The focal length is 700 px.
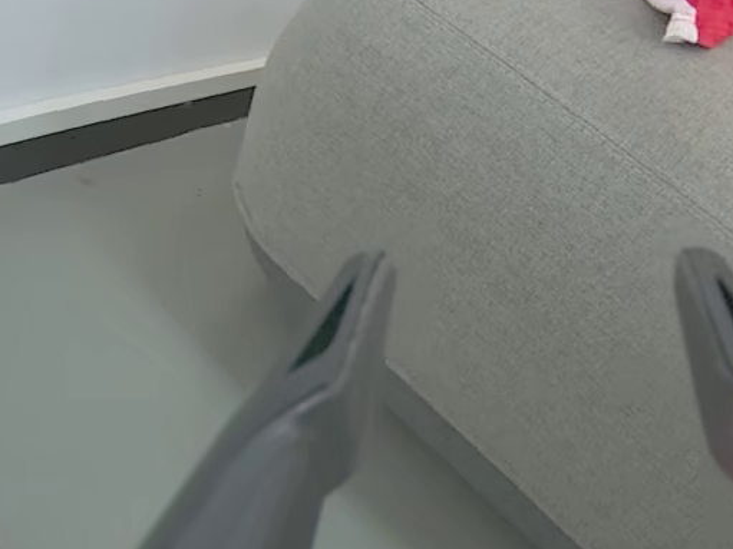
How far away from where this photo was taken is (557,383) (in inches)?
15.69

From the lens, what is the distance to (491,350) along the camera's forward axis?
422 mm

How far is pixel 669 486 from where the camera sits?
14.68 inches

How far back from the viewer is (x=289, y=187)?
49.6 cm

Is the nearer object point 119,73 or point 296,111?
point 296,111

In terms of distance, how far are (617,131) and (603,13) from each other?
100mm

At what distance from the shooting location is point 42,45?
594 mm

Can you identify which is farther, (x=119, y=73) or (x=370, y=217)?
(x=119, y=73)

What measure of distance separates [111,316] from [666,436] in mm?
434

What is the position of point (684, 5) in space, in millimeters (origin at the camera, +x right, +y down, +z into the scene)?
(198, -170, 401)

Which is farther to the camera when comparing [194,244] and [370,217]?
[194,244]

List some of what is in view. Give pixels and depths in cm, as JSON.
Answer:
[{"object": "seat", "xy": [601, 244], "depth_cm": 35.8}]

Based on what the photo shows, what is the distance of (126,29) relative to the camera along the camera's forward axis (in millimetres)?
635

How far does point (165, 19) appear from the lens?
65.3 cm

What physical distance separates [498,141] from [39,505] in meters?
0.363

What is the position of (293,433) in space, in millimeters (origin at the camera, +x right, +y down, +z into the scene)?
(-7, 17, 79)

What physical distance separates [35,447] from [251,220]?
20.3 centimetres

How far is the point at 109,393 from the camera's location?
55.5 centimetres
